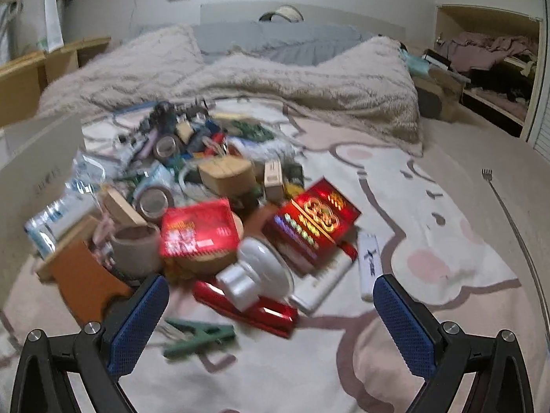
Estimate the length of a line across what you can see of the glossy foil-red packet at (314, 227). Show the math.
True span ≈ 5.8 cm
Opposite edges: (287, 202), (336, 247)
Span in pixels = √((336 − 287)² + (247 − 202)²) = 67 px
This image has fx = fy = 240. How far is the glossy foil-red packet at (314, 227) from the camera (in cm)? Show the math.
Distance from the camera = focal length × true span ÷ span in pixels = 240 × 5.8 ÷ 67 = 20.8 cm
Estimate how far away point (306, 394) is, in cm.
11.5
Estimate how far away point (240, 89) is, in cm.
53.1
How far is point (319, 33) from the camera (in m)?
0.785
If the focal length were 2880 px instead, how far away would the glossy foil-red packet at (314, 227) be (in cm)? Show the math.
Distance from the camera = focal length × true span ÷ span in pixels = 2880 × 5.8 ÷ 67 = 249.3 cm
